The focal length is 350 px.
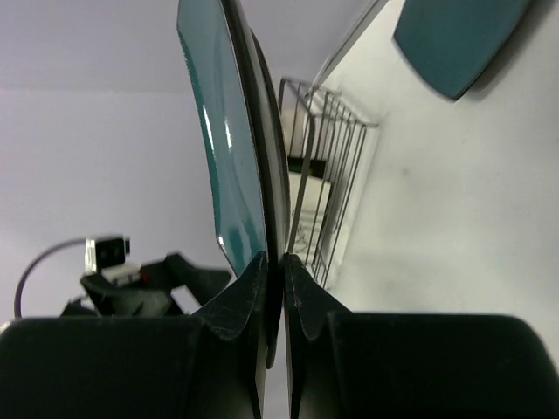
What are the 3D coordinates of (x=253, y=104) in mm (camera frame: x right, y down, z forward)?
(-7, -31, 103)

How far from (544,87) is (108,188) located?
85.4 centimetres

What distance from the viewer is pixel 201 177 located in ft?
2.938

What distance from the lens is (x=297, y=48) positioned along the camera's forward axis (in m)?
0.731

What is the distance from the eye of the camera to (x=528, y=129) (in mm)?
279

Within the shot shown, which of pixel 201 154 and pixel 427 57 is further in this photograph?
pixel 201 154

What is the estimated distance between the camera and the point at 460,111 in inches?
14.01

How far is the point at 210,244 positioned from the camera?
894 millimetres

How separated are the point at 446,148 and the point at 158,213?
2.287 ft

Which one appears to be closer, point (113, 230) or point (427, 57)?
point (427, 57)

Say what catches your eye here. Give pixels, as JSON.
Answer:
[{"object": "black wire dish rack", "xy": [325, 188]}]

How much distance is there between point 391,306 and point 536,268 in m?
0.238

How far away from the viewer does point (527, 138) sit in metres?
0.280

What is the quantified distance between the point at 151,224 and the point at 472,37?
2.517 ft

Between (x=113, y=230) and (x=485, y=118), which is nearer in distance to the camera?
(x=485, y=118)

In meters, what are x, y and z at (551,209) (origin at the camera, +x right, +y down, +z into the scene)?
(0.210, 0.001, 0.259)

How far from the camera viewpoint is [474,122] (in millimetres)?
337

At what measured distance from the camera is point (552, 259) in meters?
0.258
